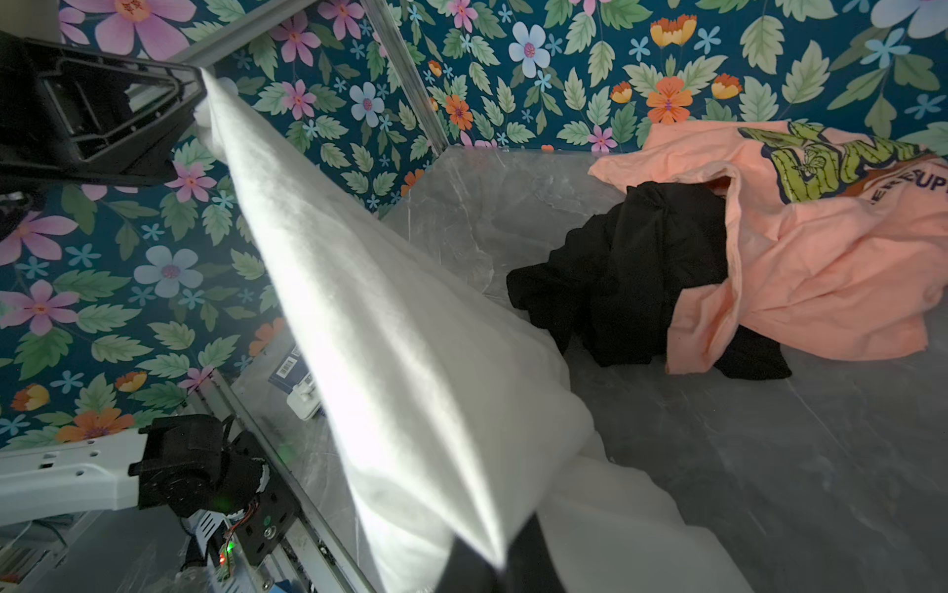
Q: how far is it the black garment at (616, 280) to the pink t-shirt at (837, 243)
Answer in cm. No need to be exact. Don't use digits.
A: Twenty-one centimetres.
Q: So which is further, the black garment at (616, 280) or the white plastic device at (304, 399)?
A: The white plastic device.
